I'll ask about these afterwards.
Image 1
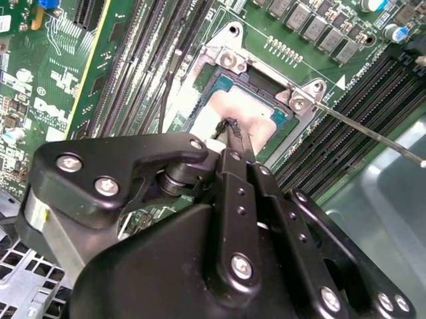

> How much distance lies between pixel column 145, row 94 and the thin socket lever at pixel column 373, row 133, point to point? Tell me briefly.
I'd say 119 millimeters.
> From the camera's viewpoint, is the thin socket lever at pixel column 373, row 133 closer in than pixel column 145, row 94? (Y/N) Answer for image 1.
Y.
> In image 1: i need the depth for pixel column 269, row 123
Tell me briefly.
Around 154 millimeters.
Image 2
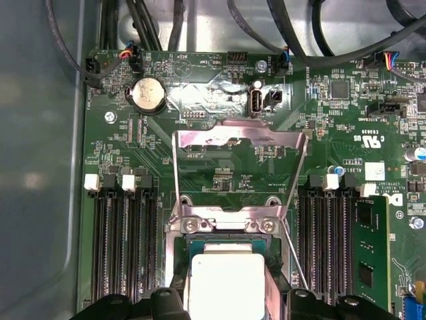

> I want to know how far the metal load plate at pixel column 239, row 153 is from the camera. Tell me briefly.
That's 167 millimeters.
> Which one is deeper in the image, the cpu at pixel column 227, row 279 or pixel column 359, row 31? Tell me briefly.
pixel column 359, row 31
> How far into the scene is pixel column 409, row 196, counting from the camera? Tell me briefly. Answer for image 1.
Depth: 145 millimeters.
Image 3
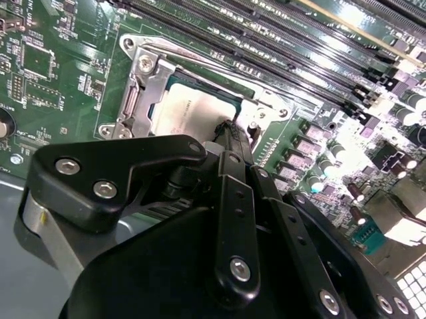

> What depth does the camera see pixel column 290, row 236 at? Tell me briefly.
The camera is 85 millimeters from pixel column 290, row 236.
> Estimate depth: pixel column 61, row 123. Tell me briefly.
Somewhere near 166 millimeters.
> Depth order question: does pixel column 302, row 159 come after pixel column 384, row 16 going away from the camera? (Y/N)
Y.
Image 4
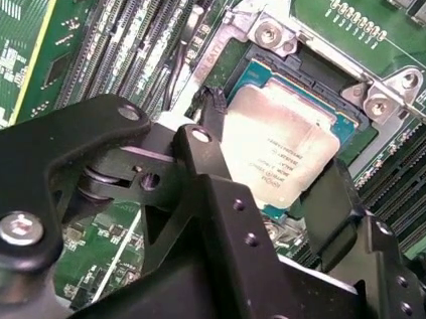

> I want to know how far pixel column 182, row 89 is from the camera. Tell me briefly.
149 millimeters.
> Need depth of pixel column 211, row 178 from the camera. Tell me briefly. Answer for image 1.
The depth is 119 millimeters.
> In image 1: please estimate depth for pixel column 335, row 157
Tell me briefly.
169 millimeters, roughly.
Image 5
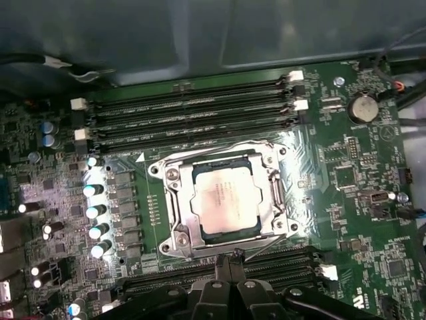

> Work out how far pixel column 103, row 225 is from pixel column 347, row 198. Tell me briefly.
They're about 182 millimeters apart.
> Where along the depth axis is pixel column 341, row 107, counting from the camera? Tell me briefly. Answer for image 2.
It's about 171 millimeters away.
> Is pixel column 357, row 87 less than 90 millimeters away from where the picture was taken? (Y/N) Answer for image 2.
N.
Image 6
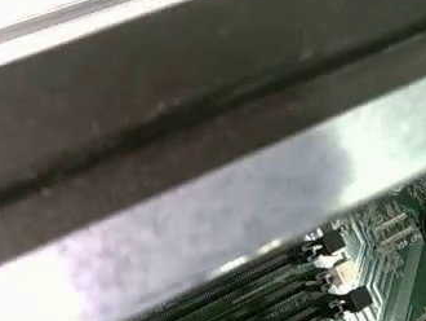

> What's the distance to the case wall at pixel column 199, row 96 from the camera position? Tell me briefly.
It's 35 millimeters away.
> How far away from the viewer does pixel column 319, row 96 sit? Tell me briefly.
Around 37 millimeters.
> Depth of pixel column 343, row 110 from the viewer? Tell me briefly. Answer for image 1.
It's 153 millimeters away.
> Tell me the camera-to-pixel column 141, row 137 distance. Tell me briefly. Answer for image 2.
Depth: 165 millimeters.
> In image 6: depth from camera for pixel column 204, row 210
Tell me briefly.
It's 34 millimeters away.
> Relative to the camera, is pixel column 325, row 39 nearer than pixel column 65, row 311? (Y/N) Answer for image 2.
N.
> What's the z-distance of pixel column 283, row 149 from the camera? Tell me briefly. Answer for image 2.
Somewhere near 167 millimeters.
